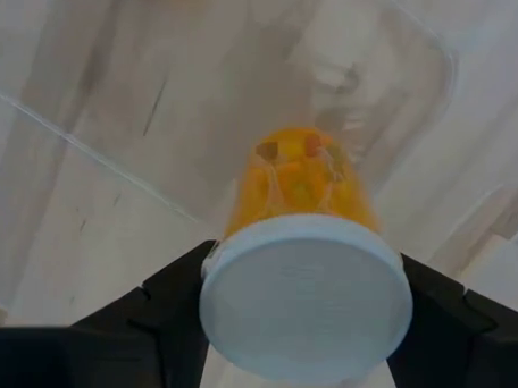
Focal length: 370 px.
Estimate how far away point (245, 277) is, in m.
0.073
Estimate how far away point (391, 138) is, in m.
0.148
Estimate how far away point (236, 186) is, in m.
0.155
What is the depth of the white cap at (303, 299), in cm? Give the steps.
Real size ≈ 4.3 cm
Opposite edges: (200, 299), (411, 299)
Size in the image = 411 − 200 = 211 px
Depth = focal length × real size / size in the image = 370 × 4.3 / 211 = 7.5 cm
